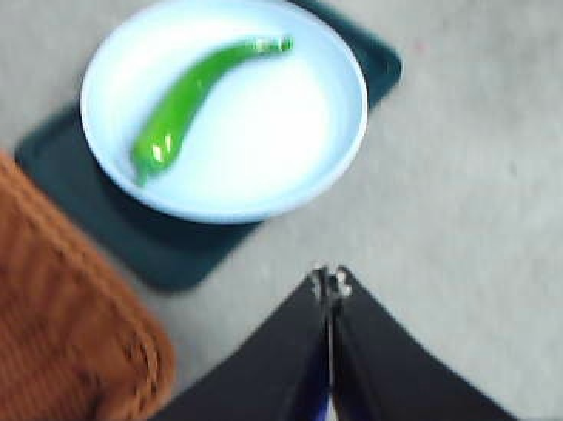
**Question:** how far away is the pepper at 188,99 from the camera in this shot
[m]
**Answer:** 0.501 m

**Question:** how far away is the plate at 289,164 from the camera in this shot
[m]
**Answer:** 0.502 m

**Question:** how far away is point 170,295 from the camera in this shot
[m]
**Answer:** 0.452 m

